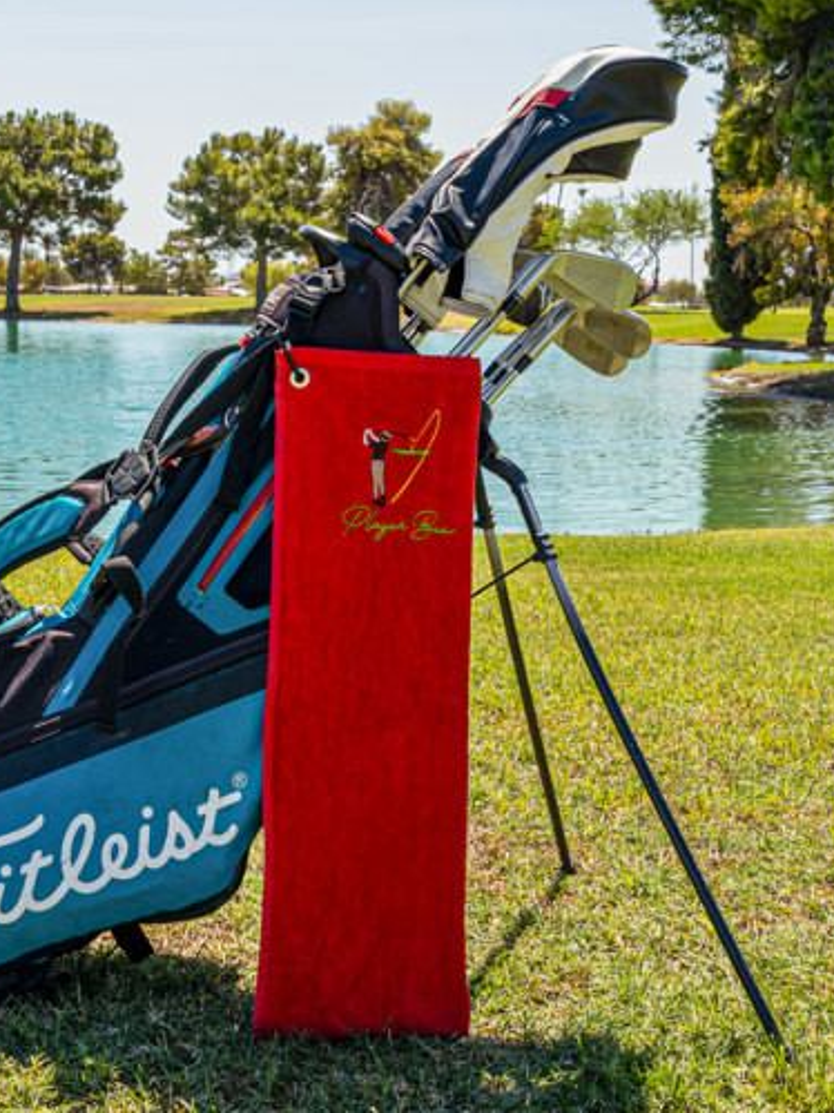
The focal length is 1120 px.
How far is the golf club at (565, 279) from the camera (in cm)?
211.7
